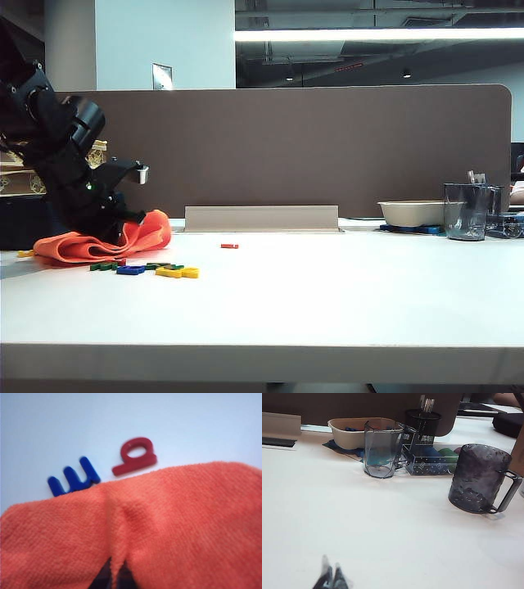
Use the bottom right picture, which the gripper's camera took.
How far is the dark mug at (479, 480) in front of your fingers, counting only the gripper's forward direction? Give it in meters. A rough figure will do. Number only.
0.28
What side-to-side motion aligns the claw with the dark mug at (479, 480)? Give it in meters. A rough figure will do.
right 0.20
